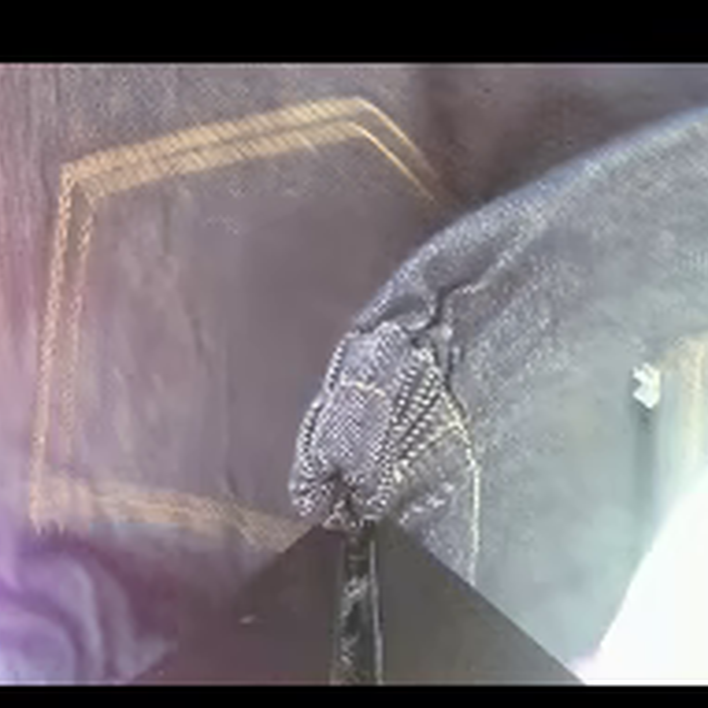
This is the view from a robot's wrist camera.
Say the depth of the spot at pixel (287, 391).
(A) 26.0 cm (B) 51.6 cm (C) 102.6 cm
(A) 26.0 cm

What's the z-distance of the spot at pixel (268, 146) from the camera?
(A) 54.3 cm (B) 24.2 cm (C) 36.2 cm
(B) 24.2 cm

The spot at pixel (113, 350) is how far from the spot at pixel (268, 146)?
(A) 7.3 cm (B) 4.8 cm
(A) 7.3 cm

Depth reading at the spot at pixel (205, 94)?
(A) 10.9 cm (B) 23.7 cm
(B) 23.7 cm

